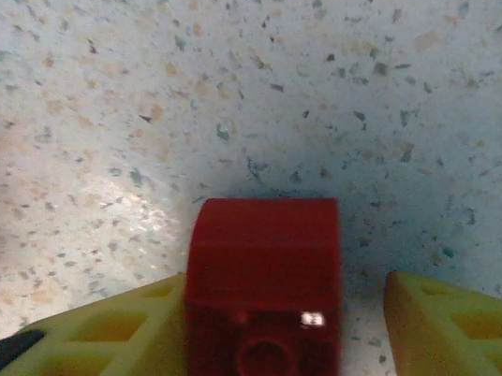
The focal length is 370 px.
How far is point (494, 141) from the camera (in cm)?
8.5
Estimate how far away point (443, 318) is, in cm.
6.6
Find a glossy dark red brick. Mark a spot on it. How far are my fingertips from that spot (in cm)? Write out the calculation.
Where the fingertips would meet: pixel (294, 291), depth: about 9.3 cm
Glossy dark red brick: pixel (262, 282), depth: about 7.4 cm
Forward = object depth - fingertip depth = 7.4 - 9.3 = -1.9 cm
Right of the fingertips: about -0.7 cm
Down from the fingertips: about -0.9 cm
Distance = sqrt(forward^2 + right^2 + down^2) = sqrt((-1.9)^2 + (-0.7)^2 + (-0.9)^2) = 2.2 cm
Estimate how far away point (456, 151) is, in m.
0.086
